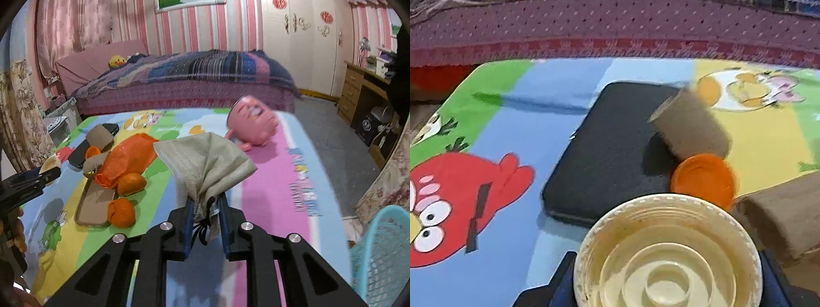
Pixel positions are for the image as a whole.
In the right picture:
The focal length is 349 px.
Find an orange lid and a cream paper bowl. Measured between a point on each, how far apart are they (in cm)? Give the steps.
Orange lid: at (704, 178), depth ≈ 21.3 cm
Cream paper bowl: at (667, 282), depth ≈ 11.1 cm
Difference in the image plane ≈ 4.0 cm
Depth difference = 21.3 − 11.1 = 10.2 cm
Distance = √(difference in the image plane² + depth difference²) = √(4.0² + 10.2²) = 11.0 cm
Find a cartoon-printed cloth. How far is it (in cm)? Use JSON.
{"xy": [453, 298], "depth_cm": 16.5}
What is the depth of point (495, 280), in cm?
17.7
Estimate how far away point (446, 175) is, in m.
0.24
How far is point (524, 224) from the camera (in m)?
0.21
